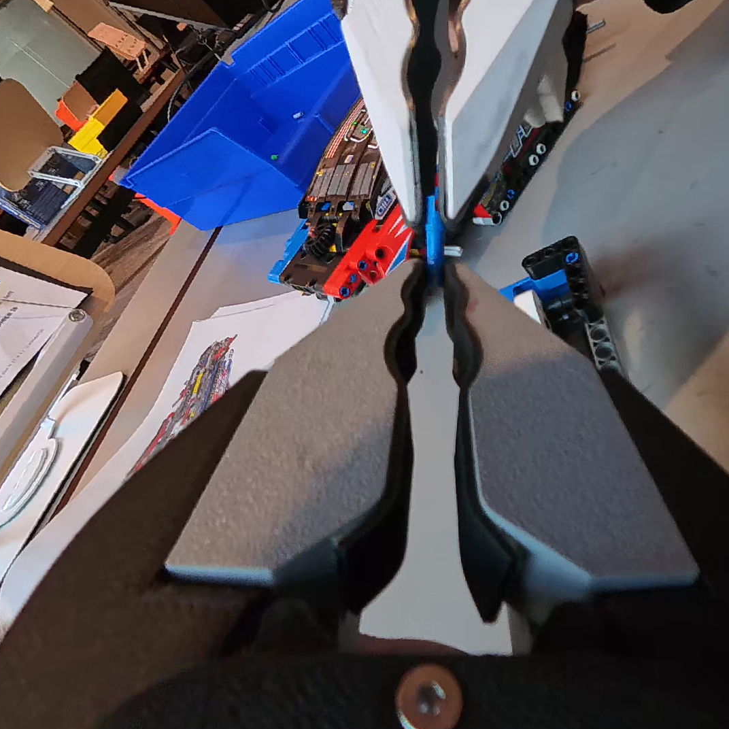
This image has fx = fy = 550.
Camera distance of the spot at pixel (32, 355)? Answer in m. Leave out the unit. 0.489
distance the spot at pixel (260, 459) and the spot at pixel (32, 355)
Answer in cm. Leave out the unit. 47.8
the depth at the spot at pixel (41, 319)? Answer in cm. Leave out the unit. 50.8
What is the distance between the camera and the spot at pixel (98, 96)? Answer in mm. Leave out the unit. 4102
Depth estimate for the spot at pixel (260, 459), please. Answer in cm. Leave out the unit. 8.3
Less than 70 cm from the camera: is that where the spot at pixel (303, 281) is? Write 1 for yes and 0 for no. 1
